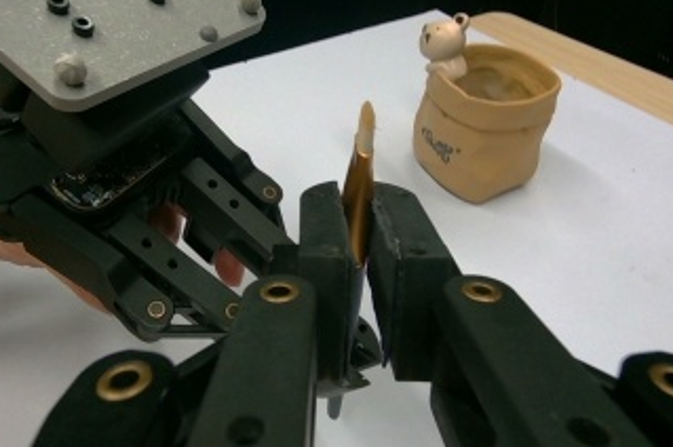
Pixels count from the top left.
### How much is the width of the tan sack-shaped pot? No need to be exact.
0.08 meters.

